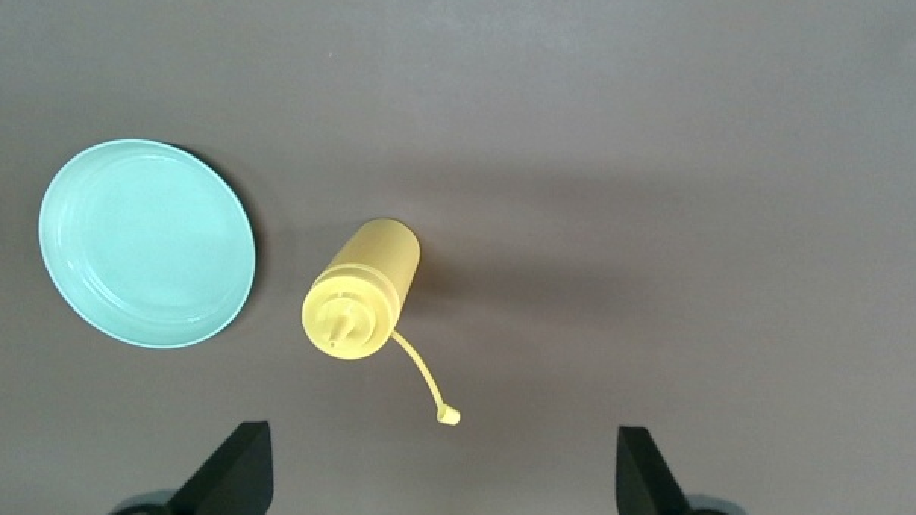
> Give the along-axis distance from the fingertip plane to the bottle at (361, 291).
228 millimeters
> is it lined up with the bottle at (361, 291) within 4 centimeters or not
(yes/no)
no
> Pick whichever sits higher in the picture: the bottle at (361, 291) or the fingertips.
the bottle at (361, 291)
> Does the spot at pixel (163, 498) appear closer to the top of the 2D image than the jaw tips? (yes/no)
no
